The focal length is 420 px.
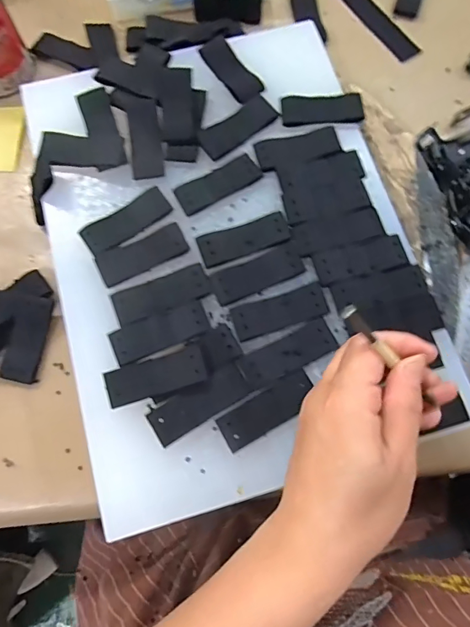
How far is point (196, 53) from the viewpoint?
14.19 inches

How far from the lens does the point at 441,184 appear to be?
1.180 feet

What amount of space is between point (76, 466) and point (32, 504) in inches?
1.53

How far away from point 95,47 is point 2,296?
25.7 cm

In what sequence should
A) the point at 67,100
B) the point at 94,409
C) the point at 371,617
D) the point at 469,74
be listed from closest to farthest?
the point at 371,617, the point at 94,409, the point at 67,100, the point at 469,74

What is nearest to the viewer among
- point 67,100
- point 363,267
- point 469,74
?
point 363,267

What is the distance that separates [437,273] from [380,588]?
22.2 centimetres

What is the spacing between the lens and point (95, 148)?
33.6cm

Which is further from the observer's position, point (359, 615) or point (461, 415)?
point (461, 415)

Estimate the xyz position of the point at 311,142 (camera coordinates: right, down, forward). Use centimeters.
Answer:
(6.1, -13.5, 33.6)

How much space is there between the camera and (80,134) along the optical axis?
13.30 inches

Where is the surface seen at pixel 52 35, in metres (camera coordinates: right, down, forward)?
(-0.178, -0.271, 0.414)

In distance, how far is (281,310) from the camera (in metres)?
0.297

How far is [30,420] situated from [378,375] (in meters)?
0.249

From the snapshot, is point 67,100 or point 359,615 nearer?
point 359,615

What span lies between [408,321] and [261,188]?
0.478ft

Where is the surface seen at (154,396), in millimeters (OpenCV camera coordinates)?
(-53, 54, 280)

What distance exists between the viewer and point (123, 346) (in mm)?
290

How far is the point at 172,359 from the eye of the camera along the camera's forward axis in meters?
0.283

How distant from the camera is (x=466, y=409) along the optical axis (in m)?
0.279

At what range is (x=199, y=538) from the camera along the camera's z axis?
1.132 feet

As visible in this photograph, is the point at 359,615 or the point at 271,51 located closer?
the point at 359,615

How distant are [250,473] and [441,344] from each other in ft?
0.511
